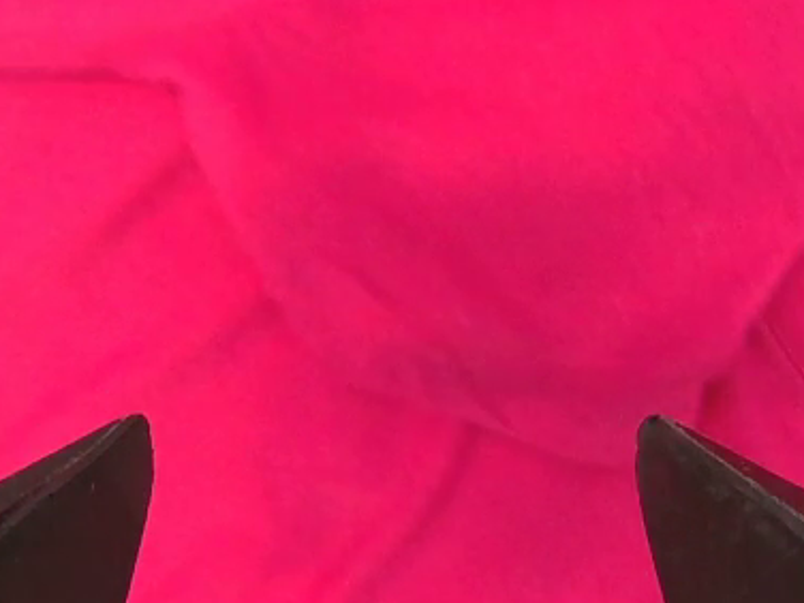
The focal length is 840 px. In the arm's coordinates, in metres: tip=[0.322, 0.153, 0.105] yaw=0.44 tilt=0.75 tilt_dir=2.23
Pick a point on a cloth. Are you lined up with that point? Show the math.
Cloth: at (385, 152)
Going straight down, the gripper lands at: (456, 359)
Error right in the image ≈ -0.017 m
Error up in the image ≈ 0.055 m
Image right, in the arm's axes = (cos(yaw), sin(yaw)) = (cos(0.44), sin(0.44)) = (0.905, 0.426)
Image up, in the arm's axes = (-sin(yaw), cos(yaw)) = (-0.426, 0.905)
Move = error right × image right + error up × image up = -0.017 × (0.905, 0.426) + 0.055 × (-0.426, 0.905) = (-0.039, 0.043) m
Target = tip + move = (0.322, 0.153) + (-0.039, 0.043) = (0.283, 0.196) m
Distance to move = √((-0.039)² + 0.043²) = 0.058 m
Lined up (within 0.02 m)? 0.058 ≥ 0.02, so no
